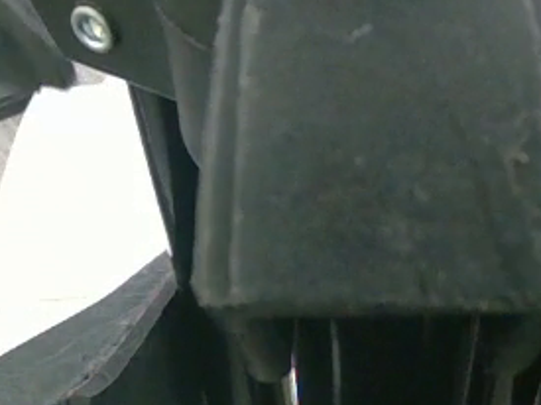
Does point (325,274) fall at a range of less than 8cm from the camera?
Yes
how far away is point (425,42) from the camera in this shot
A rough figure will do. Tell me briefly.
The range from the camera to point (425,42) is 7cm.
Depth estimate for point (12,327), please. A rough figure will do. Tell me briefly.
From the viewpoint of this photo, point (12,327) is 45cm away.
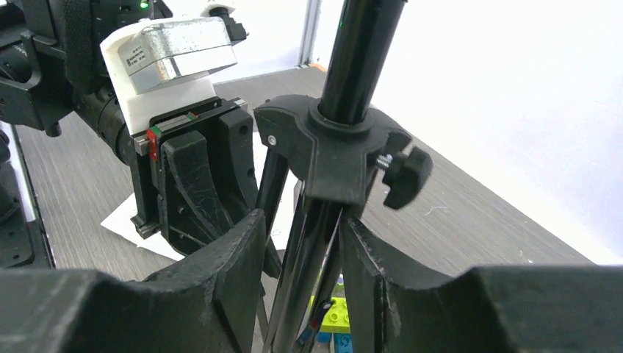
Does point (197,301) fall at a range of less than 4cm from the camera?
No
how far away is point (393,76) from the camera in this shot
A rough figure will do. Tell me briefly.
The range from the camera to point (393,76) is 77cm.
Depth estimate for point (501,123), please. A rough figure will do. Tell me briefly.
From the viewpoint of this photo, point (501,123) is 62cm away.
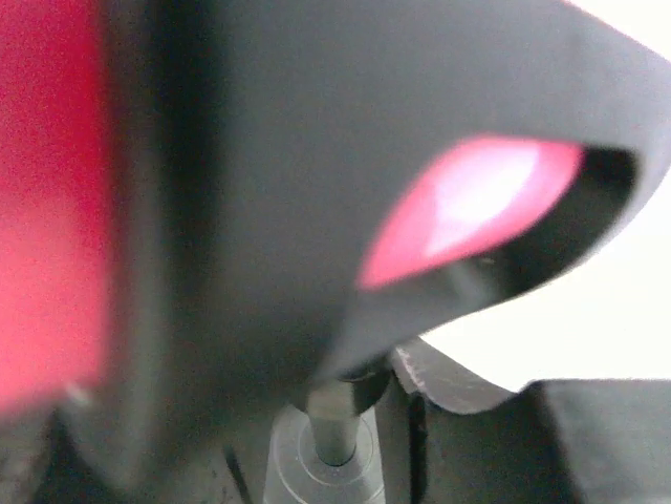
Does point (199,463) fall at a range of less than 4cm from the camera?
No
how far away is point (576,356) from the camera in this shot
A rough figure will do. Tell me briefly.
The range from the camera to point (576,356) is 24cm.
Depth estimate for point (523,120), please. A rough figure will do. Tell me briefly.
From the viewpoint of this photo, point (523,120) is 6cm away.
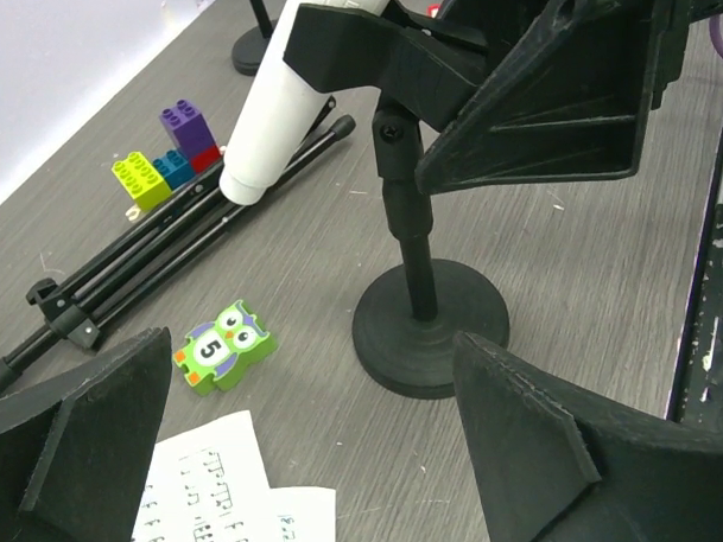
Does point (610,173) fall at a range of less than 10cm from the camera?
No
how far away is point (539,285) from the camera in this shot
A rough figure will do. Tell me briefly.
The range from the camera to point (539,285) is 38cm.
Depth estimate for point (287,314), please. A rough figure will do. Tell me briefly.
From the viewpoint of this photo, point (287,314) is 41cm away.
